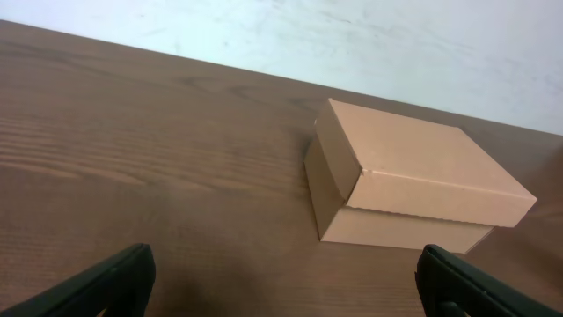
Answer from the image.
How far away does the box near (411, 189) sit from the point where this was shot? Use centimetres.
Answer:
about 25.7 cm
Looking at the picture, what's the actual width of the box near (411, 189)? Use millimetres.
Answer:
about 155 mm
